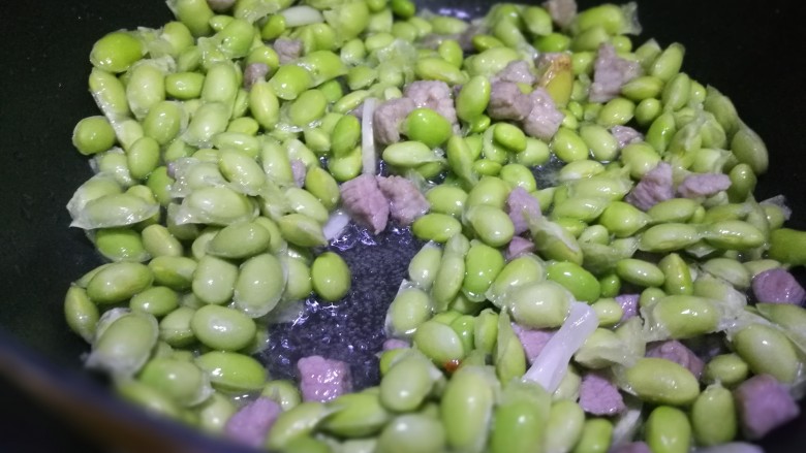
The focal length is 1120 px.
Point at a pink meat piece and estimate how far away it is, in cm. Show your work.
Pixel: (764, 406)
Endpoints: (734, 396), (797, 416)
Apparent span = sqrt((797 - 734)^2 + (416 - 396)^2) = 66 px
Actual span ≈ 1.3 cm
Depth = focal length * actual span / apparent span = 1120 * 1.3 / 66 = 22.1 cm
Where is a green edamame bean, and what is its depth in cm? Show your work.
Pixel: (662, 382)
Endpoints: (625, 371), (699, 392)
Apparent span = sqrt((699 - 625)^2 + (392 - 371)^2) = 77 px
Actual span ≈ 1.6 cm
Depth = focal length * actual span / apparent span = 1120 * 1.6 / 77 = 23.3 cm
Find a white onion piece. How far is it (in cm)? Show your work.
Pixel: (562, 347)
Endpoints: (537, 383), (590, 308)
Apparent span = sqrt((590 - 537)^2 + (383 - 308)^2) = 92 px
Actual span ≈ 2.0 cm
Depth = focal length * actual span / apparent span = 1120 * 2.0 / 92 = 24.3 cm
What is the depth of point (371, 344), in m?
0.258
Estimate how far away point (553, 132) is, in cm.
29.4
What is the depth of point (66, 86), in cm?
27.4
